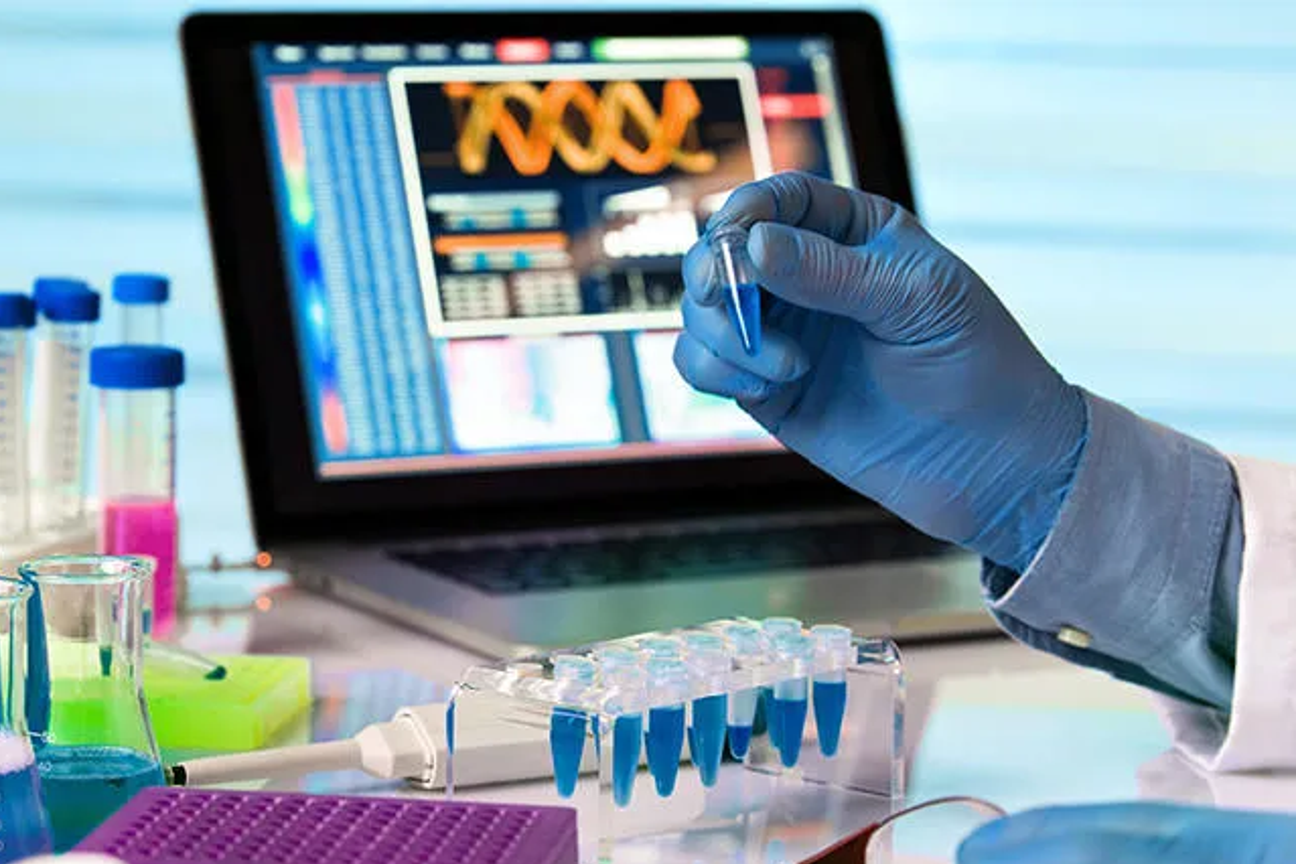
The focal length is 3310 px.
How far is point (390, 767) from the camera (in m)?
1.081
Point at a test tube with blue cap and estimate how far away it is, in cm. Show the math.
Position in the image: (140, 461)
Edge pixels: (130, 345), (157, 637)
Size in pixels = √((157 − 130)² + (637 − 345)²) = 293 px
True size ≈ 11.9 cm
Distance from the camera = focal length × true size ÷ size in pixels = 3310 × 11.9 ÷ 293 = 134.4 cm
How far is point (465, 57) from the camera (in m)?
1.473
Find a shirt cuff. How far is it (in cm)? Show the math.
Position in the image: (1126, 552)
Edge pixels: (1077, 658), (1179, 435)
Size in pixels = √((1179 − 1077)² + (658 − 435)²) = 245 px
True size ≈ 8.7 cm
Distance from the camera = focal length × true size ÷ size in pixels = 3310 × 8.7 ÷ 245 = 117.5 cm
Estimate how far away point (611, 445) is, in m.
1.461
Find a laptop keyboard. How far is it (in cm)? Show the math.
Position in the image: (672, 556)
Edge pixels: (396, 556), (952, 548)
Size in pixels = √((952 − 396)² + (556 − 548)²) = 556 px
True size ≈ 23.1 cm
Distance from the camera = focal length × true size ÷ size in pixels = 3310 × 23.1 ÷ 556 = 137.5 cm
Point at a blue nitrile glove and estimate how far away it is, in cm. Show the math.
Position in the image: (887, 366)
Edge pixels: (712, 220), (1057, 512)
Size in pixels = √((1057 − 712)² + (512 − 220)²) = 452 px
True size ≈ 16.0 cm
Distance from the camera = focal length × true size ÷ size in pixels = 3310 × 16.0 ÷ 452 = 117.2 cm
